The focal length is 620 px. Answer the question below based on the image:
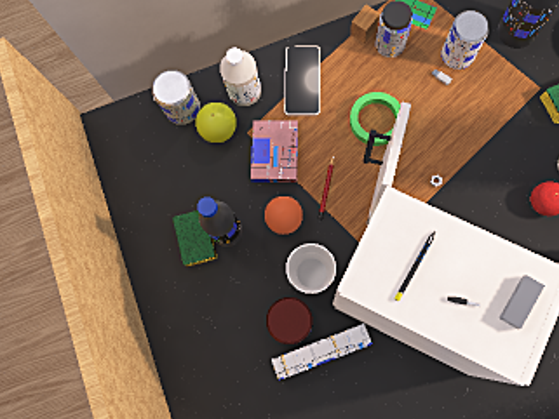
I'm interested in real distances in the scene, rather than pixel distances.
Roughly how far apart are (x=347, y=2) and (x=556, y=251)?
0.972 meters

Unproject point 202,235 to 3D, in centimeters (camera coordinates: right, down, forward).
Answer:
(-14.7, 5.0, 119.3)

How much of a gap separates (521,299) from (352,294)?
22.1cm

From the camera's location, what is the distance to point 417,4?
4.253 feet

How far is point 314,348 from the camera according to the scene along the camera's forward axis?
3.678ft

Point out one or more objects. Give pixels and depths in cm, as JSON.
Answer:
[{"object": "jar", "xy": [394, 28], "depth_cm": 115.9}, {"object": "box", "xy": [321, 352], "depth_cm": 111.9}]

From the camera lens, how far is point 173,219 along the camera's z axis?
3.950 feet

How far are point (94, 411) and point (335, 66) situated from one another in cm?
79.9

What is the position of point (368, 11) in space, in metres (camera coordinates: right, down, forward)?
(0.177, -0.397, 1.242)

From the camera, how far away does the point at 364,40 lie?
127.5 centimetres

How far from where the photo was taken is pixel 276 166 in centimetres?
121.4

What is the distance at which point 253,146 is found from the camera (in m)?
1.225

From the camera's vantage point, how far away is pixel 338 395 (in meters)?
1.145

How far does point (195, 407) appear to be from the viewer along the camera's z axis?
1156 millimetres
